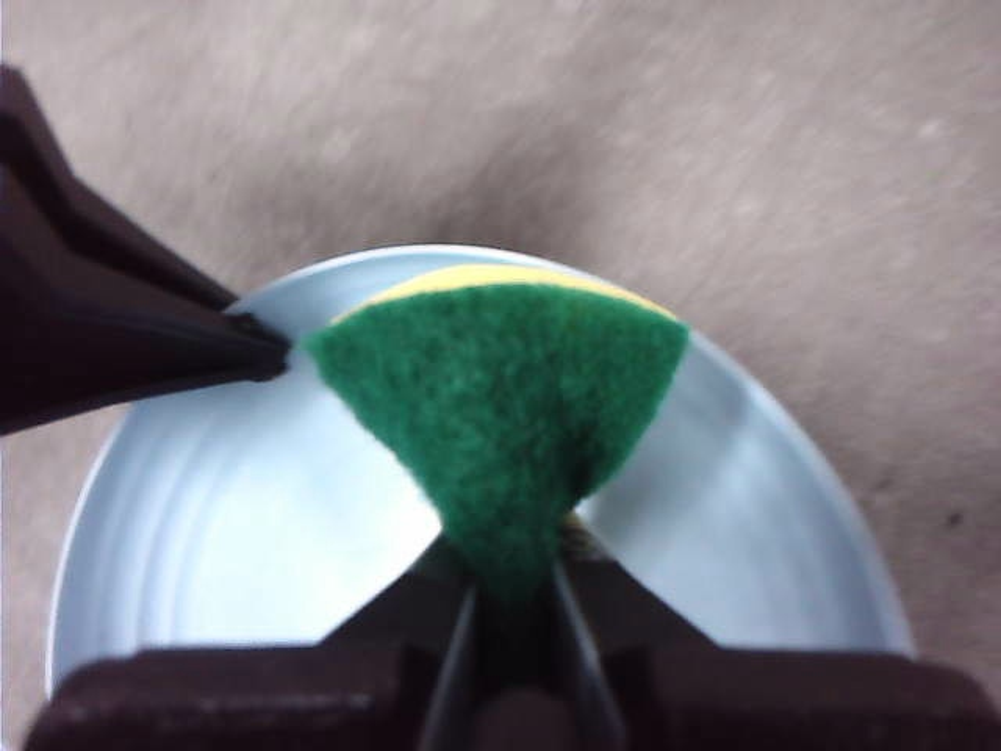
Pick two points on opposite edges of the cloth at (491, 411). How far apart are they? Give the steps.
Actual size ≈ 4.8 cm
Opposite edges: (410, 473), (642, 299)
Size in pixels = sqrt((642 - 410)^2 + (473 - 299)^2) = 290 px
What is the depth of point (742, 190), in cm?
30.7
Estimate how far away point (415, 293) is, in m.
0.11
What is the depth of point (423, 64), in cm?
36.7
